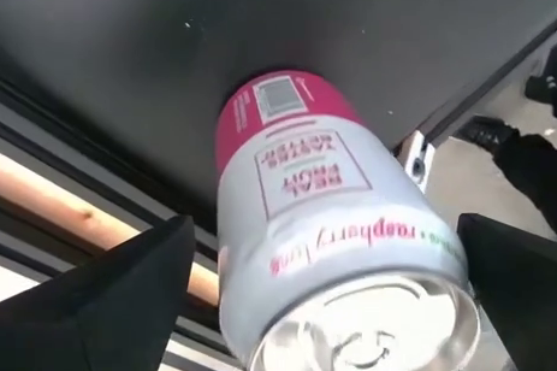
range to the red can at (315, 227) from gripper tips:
1.0 in
